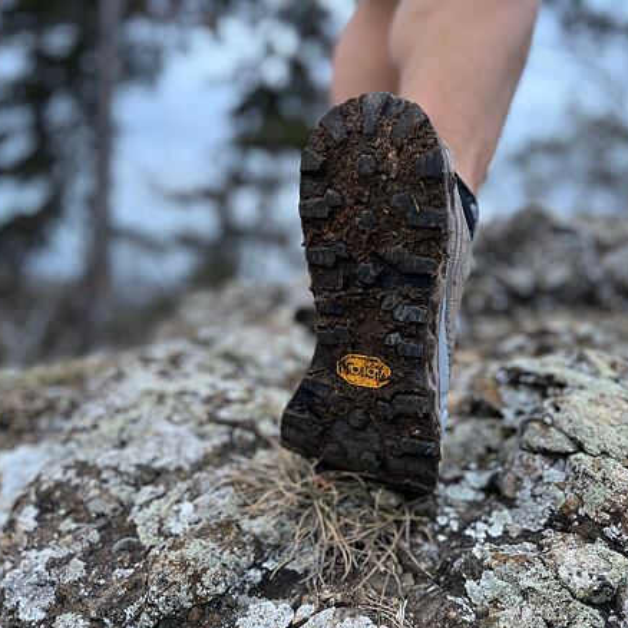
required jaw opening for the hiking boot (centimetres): 9
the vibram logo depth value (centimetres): 60
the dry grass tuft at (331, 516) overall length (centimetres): 15
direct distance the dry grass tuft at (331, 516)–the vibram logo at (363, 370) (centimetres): 12
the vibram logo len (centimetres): 4
